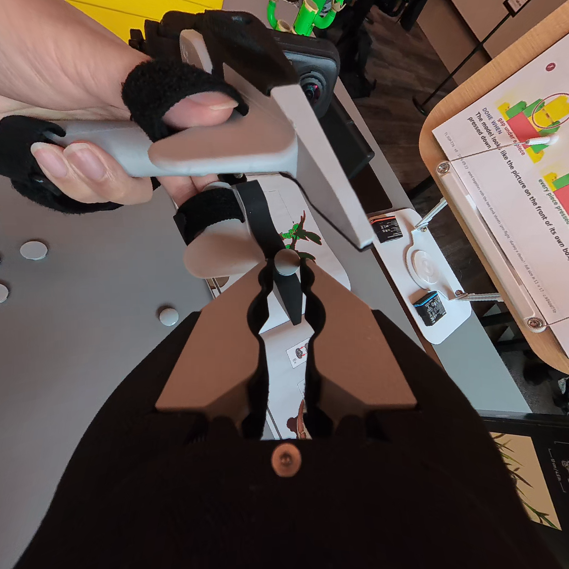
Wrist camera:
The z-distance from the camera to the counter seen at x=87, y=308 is 0.214 metres.
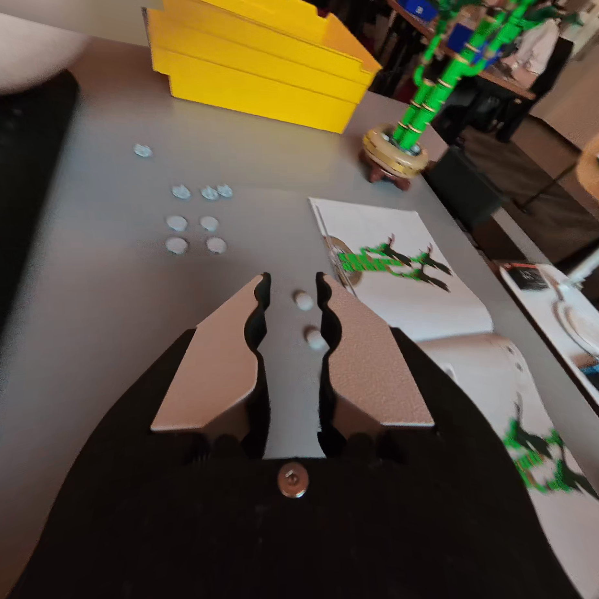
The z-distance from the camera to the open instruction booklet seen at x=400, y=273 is 0.299 metres.
